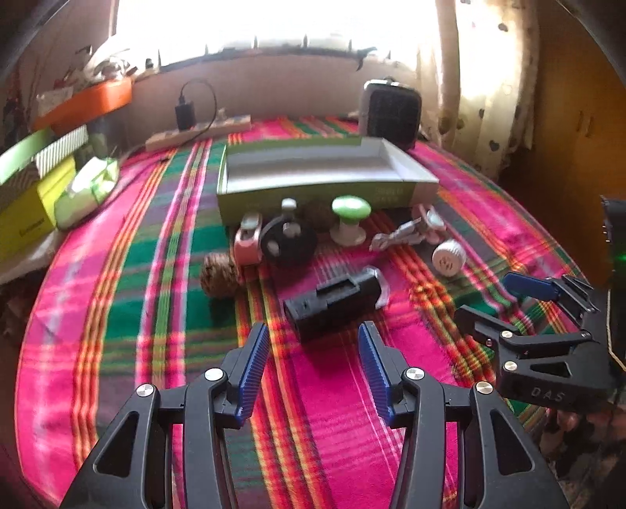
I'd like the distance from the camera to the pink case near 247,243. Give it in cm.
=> 17 cm or so.
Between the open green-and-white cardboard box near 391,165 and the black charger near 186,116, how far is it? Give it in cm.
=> They're about 45 cm apart.
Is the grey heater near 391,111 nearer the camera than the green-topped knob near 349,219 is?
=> nope
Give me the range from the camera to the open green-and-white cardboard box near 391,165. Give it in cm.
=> Approximately 33 cm.
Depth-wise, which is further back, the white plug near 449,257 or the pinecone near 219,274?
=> The white plug lies farther out.
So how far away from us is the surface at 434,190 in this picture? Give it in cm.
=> Maybe 25 cm.
